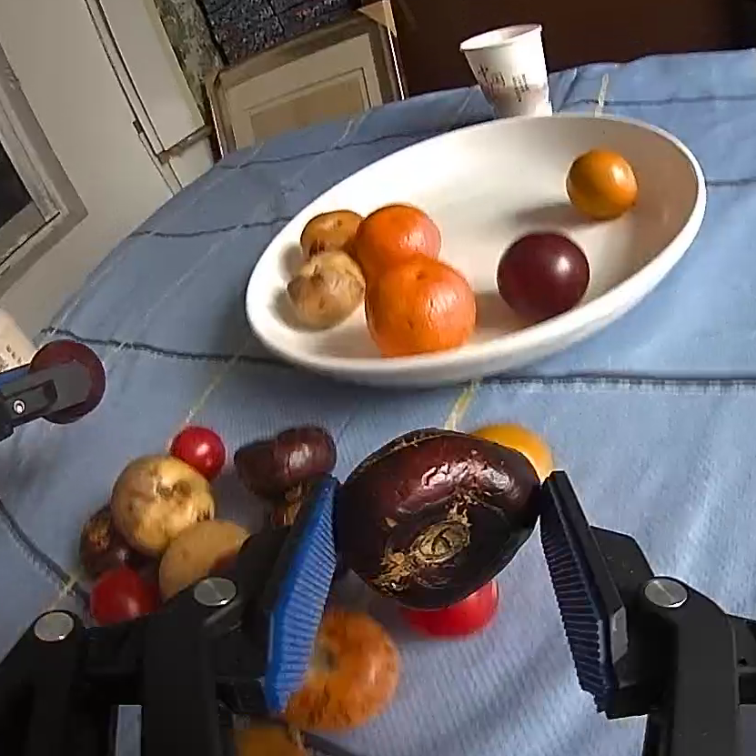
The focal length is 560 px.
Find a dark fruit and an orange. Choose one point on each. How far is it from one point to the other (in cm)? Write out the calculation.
Dark fruit: pixel (542, 277), depth ≈ 22.7 cm
Orange: pixel (421, 301), depth ≈ 22.4 cm
Offset in the image plane ≈ 5.1 cm
Depth offset = 22.7 − 22.4 = 0.3 cm
Total distance = √(offset in the image plane² + depth offset²) = √(5.1² + 0.3²) = 5.1 cm
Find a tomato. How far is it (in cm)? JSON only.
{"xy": [194, 445], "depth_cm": 23.7}
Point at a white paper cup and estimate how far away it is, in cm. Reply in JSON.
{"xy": [508, 58], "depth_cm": 42.2}
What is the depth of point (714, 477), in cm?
17.1
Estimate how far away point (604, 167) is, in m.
0.28
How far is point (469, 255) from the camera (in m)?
0.32
